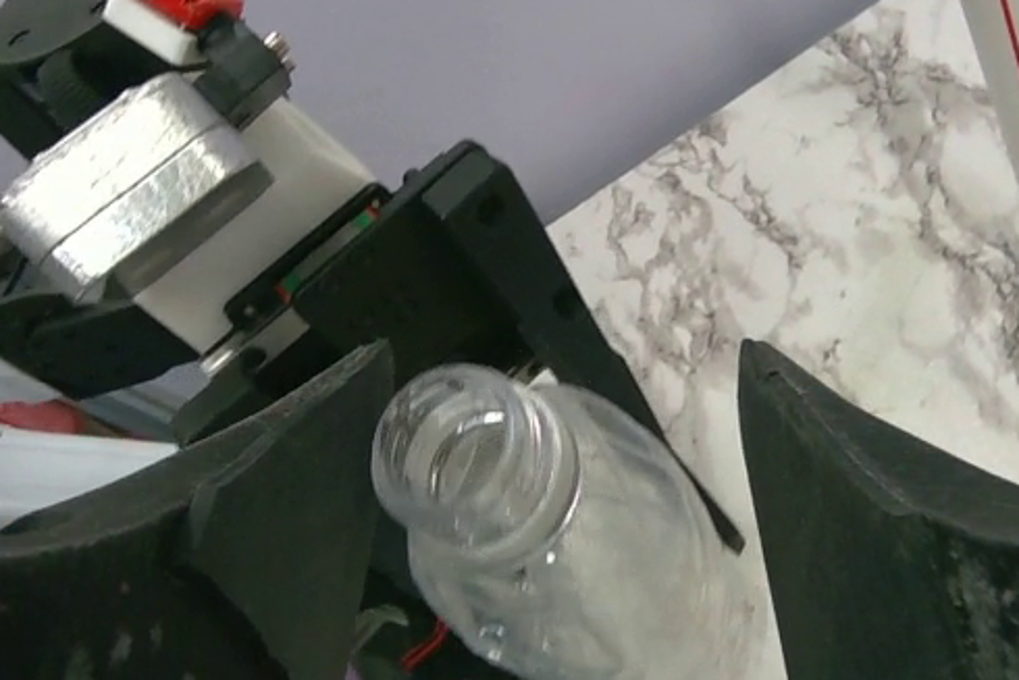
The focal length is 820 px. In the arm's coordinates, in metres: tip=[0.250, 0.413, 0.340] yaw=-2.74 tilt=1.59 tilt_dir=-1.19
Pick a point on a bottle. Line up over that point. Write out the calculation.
Bottle: at (568, 552)
Where the gripper would land: (647, 440)
Gap right in the image ≈ -0.007 m
Gap up in the image ≈ -0.030 m
Image right, in the arm's axes = (cos(yaw), sin(yaw)) = (cos(-2.74), sin(-2.74)) = (-0.920, -0.391)
Image up, in the arm's axes = (-sin(yaw), cos(yaw)) = (0.391, -0.920)
Move = gap right · image right + gap up · image up = -0.007 · (-0.920, -0.391) + (-0.030) · (0.391, -0.920) = (-0.005, 0.030) m
Target = tip + move = (0.250, 0.413) + (-0.005, 0.030) = (0.245, 0.443) m
Length of the move = √((-0.005)² + 0.030²) = 0.030 m
Lined up before moving (within 0.02 m)? 0.030 ≥ 0.02, so no
